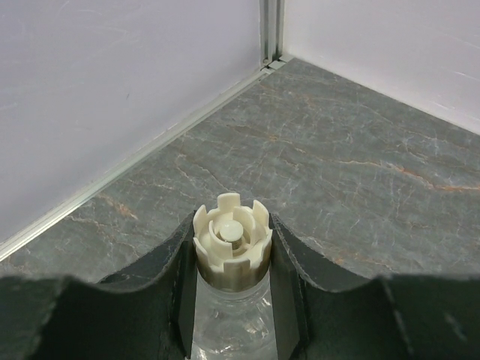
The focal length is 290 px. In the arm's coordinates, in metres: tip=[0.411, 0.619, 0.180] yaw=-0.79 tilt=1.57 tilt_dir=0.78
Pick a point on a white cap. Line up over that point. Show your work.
White cap: pixel (232, 240)
Going straight down, the gripper lands at: (246, 312)
Error right in the image ≈ 0.001 m
Error up in the image ≈ -0.026 m (as if seen from straight overhead; perspective puts the point's pixel above the landing spot)
Image right, in the arm's axes = (cos(yaw), sin(yaw)) = (cos(-0.79), sin(-0.79)) = (0.704, -0.710)
Image up, in the arm's axes = (-sin(yaw), cos(yaw)) = (0.710, 0.704)
Move = error right × image right + error up × image up = 0.001 × (0.704, -0.710) + (-0.026) × (0.710, 0.704) = (-0.018, -0.019) m
Target = tip + move = (0.411, 0.619) + (-0.018, -0.019) = (0.393, 0.600) m
Distance to move = √((-0.018)² + (-0.019)²) = 0.026 m
Already lined up (within 0.02 m)? 0.026 ≥ 0.02, so no
